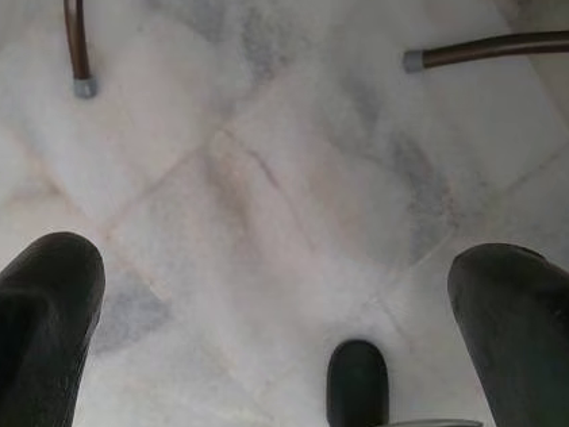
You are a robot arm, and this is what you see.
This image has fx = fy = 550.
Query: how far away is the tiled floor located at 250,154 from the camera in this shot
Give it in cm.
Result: 66.9 cm
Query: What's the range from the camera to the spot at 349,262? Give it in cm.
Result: 65.5 cm
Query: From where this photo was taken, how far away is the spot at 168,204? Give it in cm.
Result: 66.1 cm
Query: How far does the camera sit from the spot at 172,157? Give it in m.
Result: 0.668 m
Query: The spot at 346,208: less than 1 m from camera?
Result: yes
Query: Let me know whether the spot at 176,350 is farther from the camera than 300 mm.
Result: yes
